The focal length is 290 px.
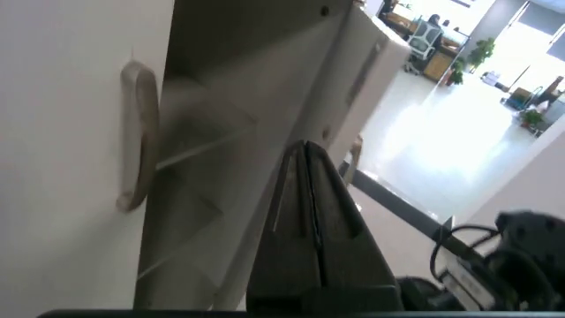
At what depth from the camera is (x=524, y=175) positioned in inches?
45.96

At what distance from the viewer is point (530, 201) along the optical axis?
116.5 centimetres

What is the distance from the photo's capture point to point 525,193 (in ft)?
3.842
